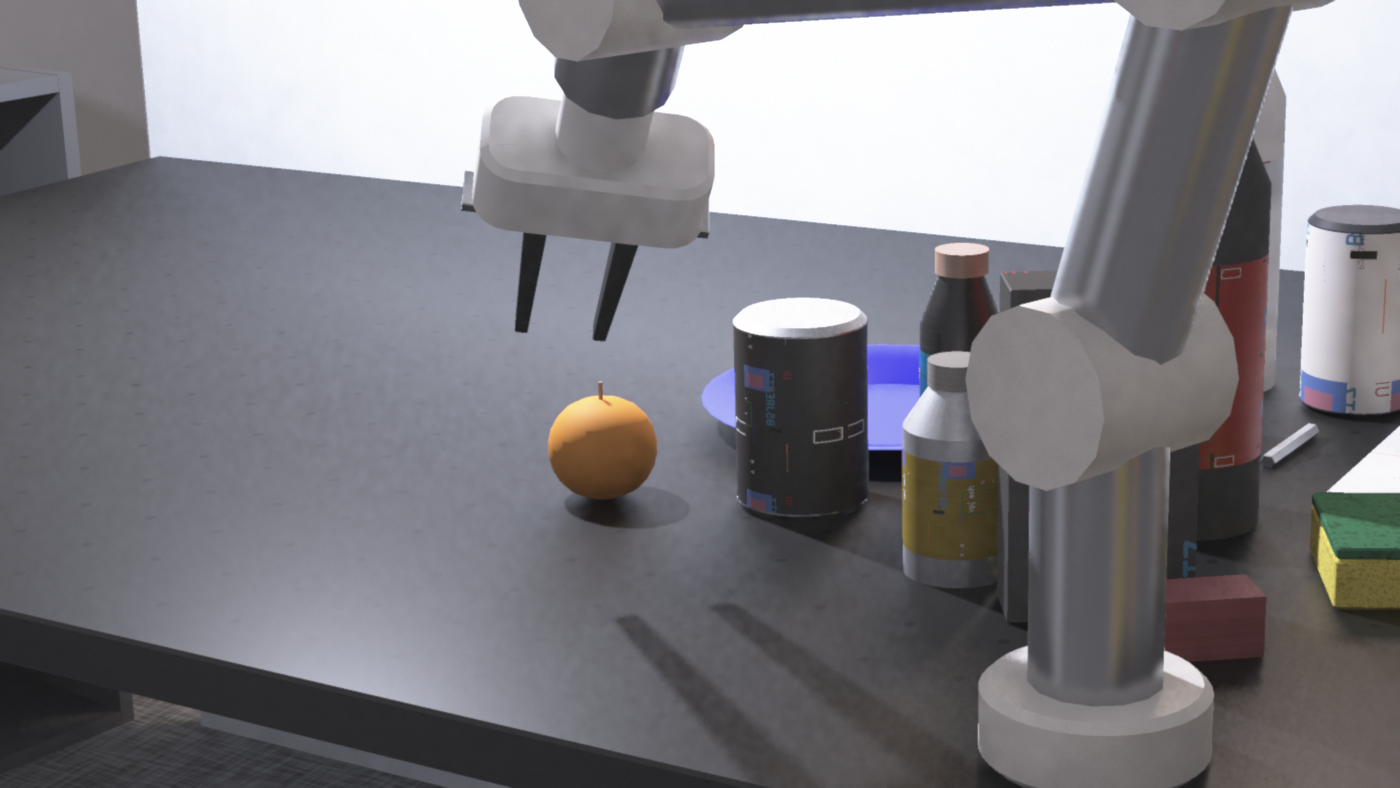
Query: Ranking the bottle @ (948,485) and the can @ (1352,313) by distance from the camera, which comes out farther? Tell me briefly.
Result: The can.
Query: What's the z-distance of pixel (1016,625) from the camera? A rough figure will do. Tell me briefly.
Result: 121 cm.
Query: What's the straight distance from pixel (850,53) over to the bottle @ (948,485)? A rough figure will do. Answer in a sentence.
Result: I get 86 cm.
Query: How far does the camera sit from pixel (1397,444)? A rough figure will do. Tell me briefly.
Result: Looks like 142 cm.
